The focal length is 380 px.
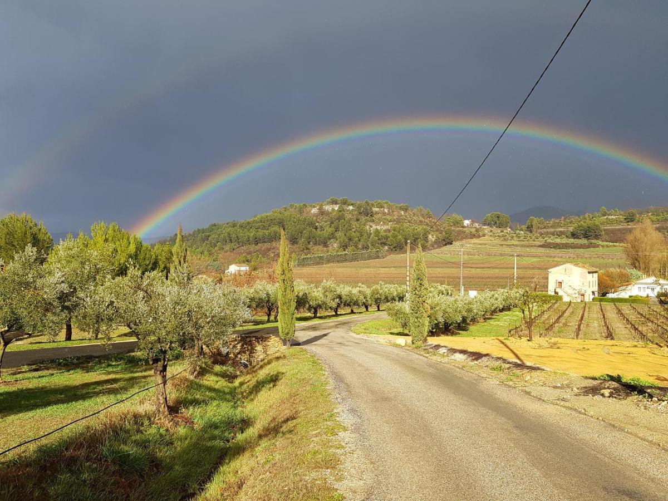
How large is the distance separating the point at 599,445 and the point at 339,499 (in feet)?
25.1

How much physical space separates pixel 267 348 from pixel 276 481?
25.9 meters

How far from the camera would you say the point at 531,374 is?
19797 mm

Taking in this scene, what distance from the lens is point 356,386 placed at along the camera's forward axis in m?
19.5

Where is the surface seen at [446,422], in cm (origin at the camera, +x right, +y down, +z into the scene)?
(386, 587, 1313)

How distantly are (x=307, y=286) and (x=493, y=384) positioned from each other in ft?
199

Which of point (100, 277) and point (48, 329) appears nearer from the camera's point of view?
point (48, 329)

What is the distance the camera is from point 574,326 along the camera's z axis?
5891 cm

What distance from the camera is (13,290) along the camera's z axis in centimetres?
2273

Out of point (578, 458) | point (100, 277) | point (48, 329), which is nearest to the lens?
point (578, 458)

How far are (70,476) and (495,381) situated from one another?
1786 centimetres

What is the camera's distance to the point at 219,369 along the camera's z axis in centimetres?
3053

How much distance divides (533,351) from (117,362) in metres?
34.9

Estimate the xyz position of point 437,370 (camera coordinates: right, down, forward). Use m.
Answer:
(6.21, 7.21, 23.09)

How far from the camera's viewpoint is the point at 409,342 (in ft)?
126

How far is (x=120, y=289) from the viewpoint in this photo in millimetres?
16859

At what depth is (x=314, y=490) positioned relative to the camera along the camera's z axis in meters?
8.73

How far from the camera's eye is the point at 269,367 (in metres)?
29.1

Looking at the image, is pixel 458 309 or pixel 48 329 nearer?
pixel 48 329

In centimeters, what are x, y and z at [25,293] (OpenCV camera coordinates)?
(-1856, 259, 2309)

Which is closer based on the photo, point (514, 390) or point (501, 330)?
point (514, 390)

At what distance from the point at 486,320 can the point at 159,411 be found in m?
68.4

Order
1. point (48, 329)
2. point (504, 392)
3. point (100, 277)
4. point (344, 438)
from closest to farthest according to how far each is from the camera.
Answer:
1. point (344, 438)
2. point (504, 392)
3. point (48, 329)
4. point (100, 277)
